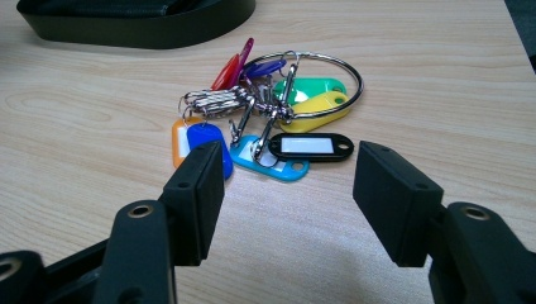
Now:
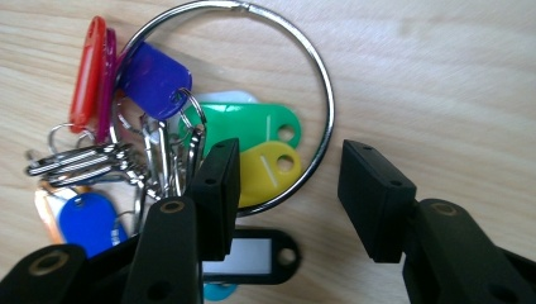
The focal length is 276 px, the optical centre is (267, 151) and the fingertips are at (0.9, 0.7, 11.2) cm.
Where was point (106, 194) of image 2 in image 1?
[218, 128]
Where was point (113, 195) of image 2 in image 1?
[221, 130]
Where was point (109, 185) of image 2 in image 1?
[221, 124]
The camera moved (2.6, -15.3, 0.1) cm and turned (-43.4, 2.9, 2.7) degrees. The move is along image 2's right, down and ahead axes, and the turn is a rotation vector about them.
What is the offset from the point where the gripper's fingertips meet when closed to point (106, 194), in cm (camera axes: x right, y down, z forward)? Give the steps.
Match in image 1: (218, 128)
Lens distortion: small
Without the rotation = (218, 128) rotated by (43.4, -2.9, -2.7) degrees = (166, -155)
Parallax in y = -155 - 194 = -349 px
Pixels from centre = -155 - 151 = -306 px
Depth = (focal length * move down - pixels from centre * move ahead) / parallax = (276 * (-15.3) - (-306) * 0.1) / (-349) = (-4222.8 - (-30.6)) / (-349) = -4192.2 / (-349) = 12.0 cm
Right of the camera = (x - centre x) * depth / focal length = (106 - 267) * 12.0 / 276 = -7.0 cm
Down from the camera = (y - centre y) * depth / focal length = (194 - 151) * 12.0 / 276 = 1.9 cm
From the fingertips = (right, down, depth) - fingertips = (-7.0, 1.9, 12.0) - (0.9, 0.7, 11.2) = (-7.9, 1.2, 0.8) cm
Would closing now pinch that exact spot? no
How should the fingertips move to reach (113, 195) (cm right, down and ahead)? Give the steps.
Match in image 1: (221, 130)
Lens distortion: small
Without the rotation = (221, 130) rotated by (43.4, -2.9, -2.7) degrees = (172, -151)
Parallax in y = -151 - 195 = -346 px
Pixels from centre = -151 - 151 = -302 px
Depth = (focal length * move down - pixels from centre * move ahead) / parallax = (276 * (-15.3) - (-302) * 0.1) / (-346) = (-4222.8 - (-30.2)) / (-346) = -4192.6 / (-346) = 12.1 cm
Right of the camera = (x - centre x) * depth / focal length = (113 - 267) * 12.1 / 276 = -6.8 cm
Down from the camera = (y - centre y) * depth / focal length = (195 - 151) * 12.1 / 276 = 1.9 cm
From the fingertips = (right, down, depth) - fingertips = (-6.8, 1.9, 12.1) - (0.9, 0.7, 11.2) = (-7.7, 1.2, 0.9) cm
Would closing now pinch that exact spot? no
